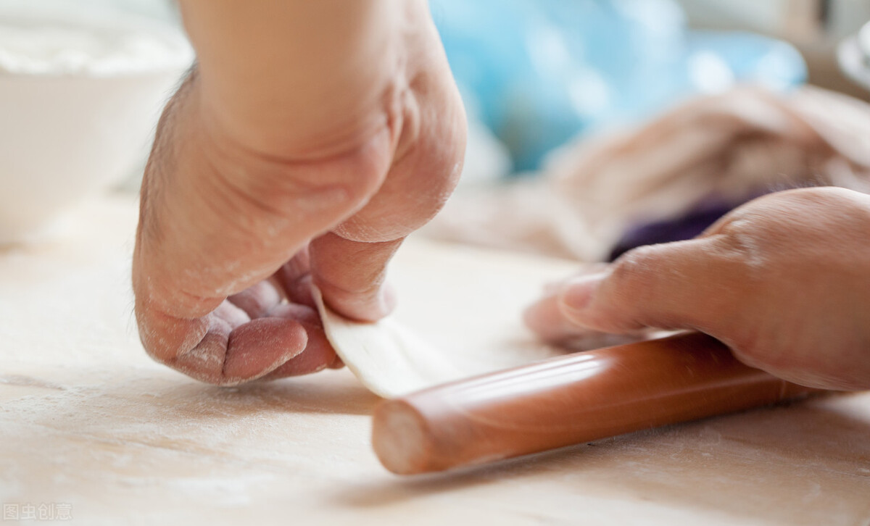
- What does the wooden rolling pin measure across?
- 2.8 centimetres
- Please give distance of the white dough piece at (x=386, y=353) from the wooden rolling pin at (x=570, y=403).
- 8.6 centimetres
